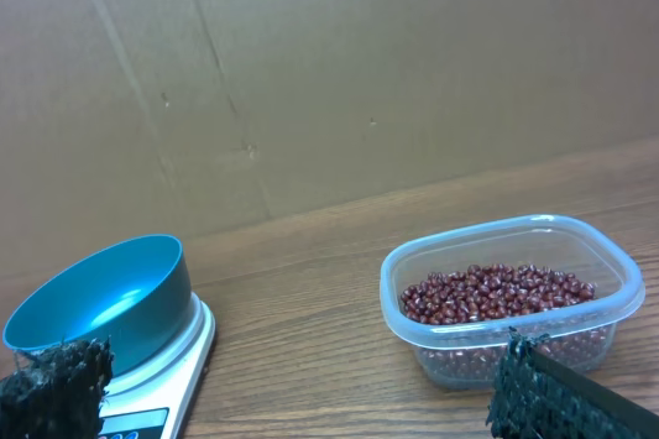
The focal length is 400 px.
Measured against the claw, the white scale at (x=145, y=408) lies left.
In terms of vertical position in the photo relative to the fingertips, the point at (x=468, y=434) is further down.
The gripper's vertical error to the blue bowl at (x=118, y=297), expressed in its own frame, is 7.9 inches down.
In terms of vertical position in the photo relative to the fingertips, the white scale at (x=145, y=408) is further down.
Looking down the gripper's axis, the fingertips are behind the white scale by 6.3 inches.
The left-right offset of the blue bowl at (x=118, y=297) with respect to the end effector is 8.4 inches to the left.
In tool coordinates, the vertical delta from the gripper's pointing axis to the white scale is 8.3 inches down.
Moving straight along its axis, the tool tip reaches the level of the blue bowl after 11.7 inches.
